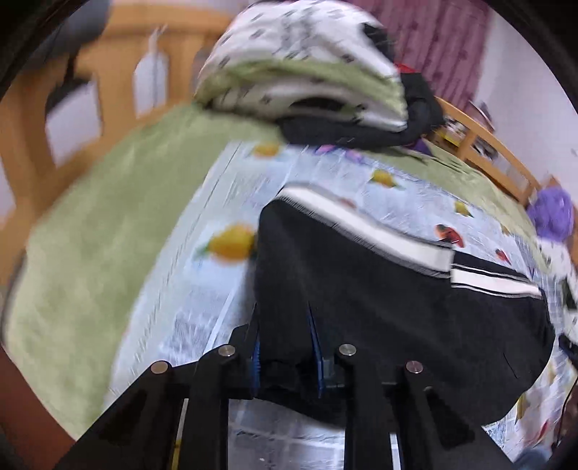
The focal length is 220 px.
Now find how far the spot at pixel (254, 346) is from the spot at pixel (361, 122).
(A) 108.7 centimetres (B) 59.1 centimetres

B

Camera-wise, the spot at pixel (112, 198) or the spot at pixel (151, 83), which is closer?
(A) the spot at pixel (151, 83) (B) the spot at pixel (112, 198)

B

At what distance from the camera does the spot at pixel (361, 122) appear?
(A) 98.0 centimetres (B) 196.9 centimetres (C) 48.8 centimetres

C

the camera and the spot at pixel (242, 217) more than 20 centimetres apart?
(A) Yes (B) No

A

Where along the depth axis is the spot at pixel (254, 346), counting from the camera?
(A) 8.2 centimetres (B) 5.9 centimetres

A

Which has the larger distance to the camera, the spot at pixel (469, 187) or the spot at pixel (437, 143)?
(A) the spot at pixel (469, 187) (B) the spot at pixel (437, 143)

B

Taking depth into account, what's the distance between the spot at pixel (151, 83) and the spot at pixel (112, 198)?
(A) 8.2 centimetres (B) 38.5 centimetres (C) 17.7 centimetres

B

